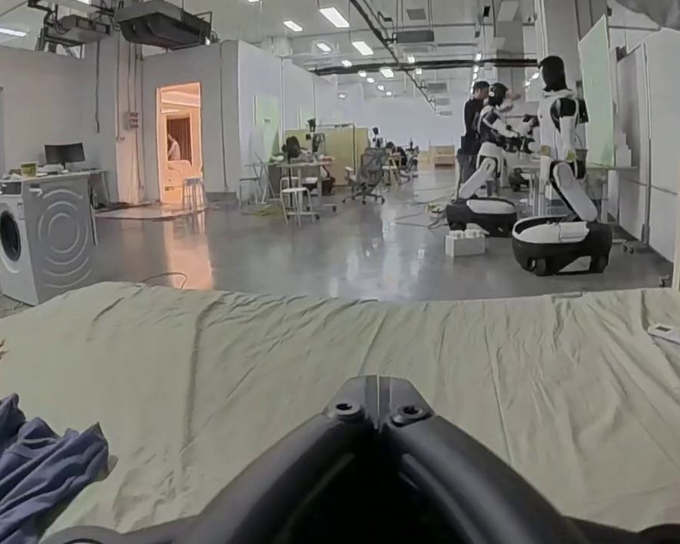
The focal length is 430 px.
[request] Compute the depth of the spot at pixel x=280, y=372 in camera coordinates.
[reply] 0.87 meters
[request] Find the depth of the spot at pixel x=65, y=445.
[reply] 0.54 meters
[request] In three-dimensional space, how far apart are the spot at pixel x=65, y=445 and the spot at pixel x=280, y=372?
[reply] 0.44 meters
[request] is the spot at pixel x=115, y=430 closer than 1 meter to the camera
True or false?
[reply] true
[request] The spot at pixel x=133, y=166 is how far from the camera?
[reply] 7.72 meters
